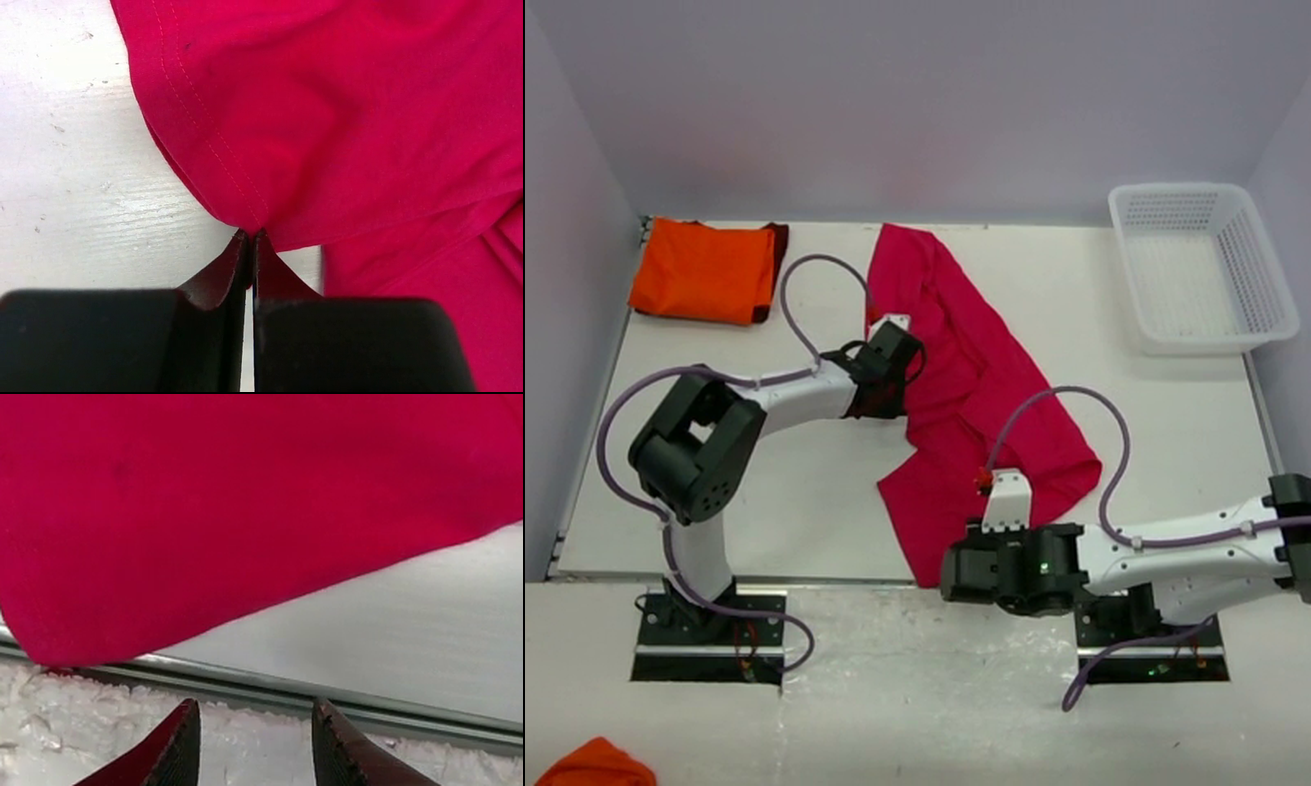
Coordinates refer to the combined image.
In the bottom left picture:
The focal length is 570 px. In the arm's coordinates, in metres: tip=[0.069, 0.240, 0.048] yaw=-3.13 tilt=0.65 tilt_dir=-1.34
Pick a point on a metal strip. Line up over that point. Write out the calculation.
Metal strip: pixel (439, 721)
Going straight down, the gripper lands at: (280, 657)
Error right in the image ~ 0.054 m
Error up in the image ~ -0.020 m
Image right, in the arm's axes = (cos(yaw), sin(yaw)) = (cos(-3.13), sin(-3.13)) = (-1.000, -0.012)
Image up, in the arm's axes = (-sin(yaw), cos(yaw)) = (0.012, -1.000)
Move = error right * image right + error up * image up = 0.054 * (-1.000, -0.012) + (-0.020) * (0.012, -1.000) = (-0.054, 0.019) m
New position = tip + move = (0.069, 0.240) + (-0.054, 0.019) = (0.015, 0.259) m
Length of the move = sqrt((-0.054)**2 + 0.019**2) = 0.057 m
Already lined up (within 0.02 m)? 0.057 >= 0.02, so no
